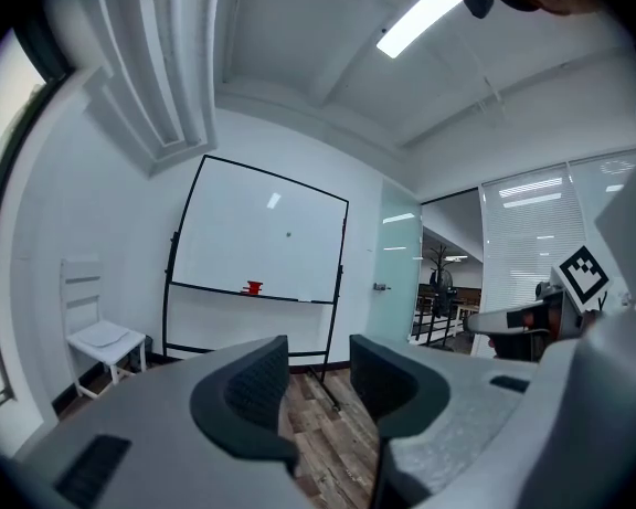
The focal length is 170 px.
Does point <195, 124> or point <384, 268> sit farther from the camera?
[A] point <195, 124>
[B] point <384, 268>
B
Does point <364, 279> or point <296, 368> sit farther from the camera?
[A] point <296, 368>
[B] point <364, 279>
B
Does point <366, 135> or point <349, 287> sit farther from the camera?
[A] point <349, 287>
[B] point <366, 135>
B
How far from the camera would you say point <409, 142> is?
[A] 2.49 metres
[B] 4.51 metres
A
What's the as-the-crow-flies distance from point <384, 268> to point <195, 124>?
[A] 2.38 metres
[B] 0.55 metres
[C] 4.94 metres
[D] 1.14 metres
A
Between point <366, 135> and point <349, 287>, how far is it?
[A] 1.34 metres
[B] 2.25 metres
B
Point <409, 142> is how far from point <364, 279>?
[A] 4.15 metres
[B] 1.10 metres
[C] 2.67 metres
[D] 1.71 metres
C
